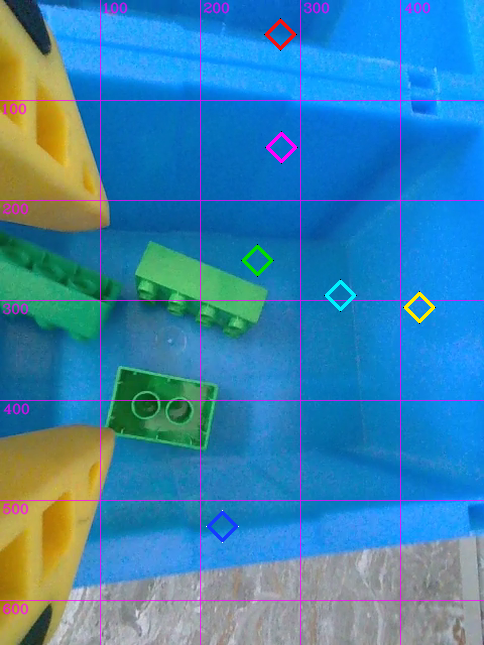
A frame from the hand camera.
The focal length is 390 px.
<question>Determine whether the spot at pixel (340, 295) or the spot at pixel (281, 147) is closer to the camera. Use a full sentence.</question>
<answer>Of the two, the spot at pixel (340, 295) and the spot at pixel (281, 147), the one nearest the camera is the spot at pixel (281, 147).</answer>
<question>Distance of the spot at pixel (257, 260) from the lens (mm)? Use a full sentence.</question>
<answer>Measured from the camera, the spot at pixel (257, 260) is 236 mm away.</answer>
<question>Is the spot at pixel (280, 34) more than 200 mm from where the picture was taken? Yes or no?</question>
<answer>Yes.</answer>
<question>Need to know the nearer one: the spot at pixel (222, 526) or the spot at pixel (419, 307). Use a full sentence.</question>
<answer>Between the spot at pixel (419, 307) and the spot at pixel (222, 526), the nearer to the camera turns out to be the spot at pixel (222, 526).</answer>
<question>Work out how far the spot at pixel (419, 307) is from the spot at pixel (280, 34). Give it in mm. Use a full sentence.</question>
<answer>In the real scene, the spot at pixel (419, 307) and the spot at pixel (280, 34) are separated by 225 mm, point to point.</answer>
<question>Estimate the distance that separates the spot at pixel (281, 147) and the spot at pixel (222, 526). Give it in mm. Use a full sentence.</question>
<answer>The distance separating the spot at pixel (281, 147) and the spot at pixel (222, 526) is roughly 142 mm.</answer>
